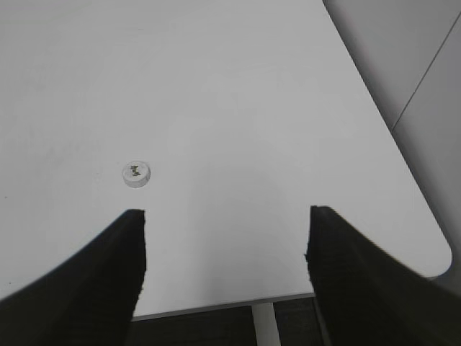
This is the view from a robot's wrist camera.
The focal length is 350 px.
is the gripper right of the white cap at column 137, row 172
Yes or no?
yes
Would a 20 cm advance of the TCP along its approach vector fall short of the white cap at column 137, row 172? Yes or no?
yes
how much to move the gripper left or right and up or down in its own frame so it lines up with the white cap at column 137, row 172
9.8 cm left and 10.4 cm down
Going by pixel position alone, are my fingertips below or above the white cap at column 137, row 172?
below
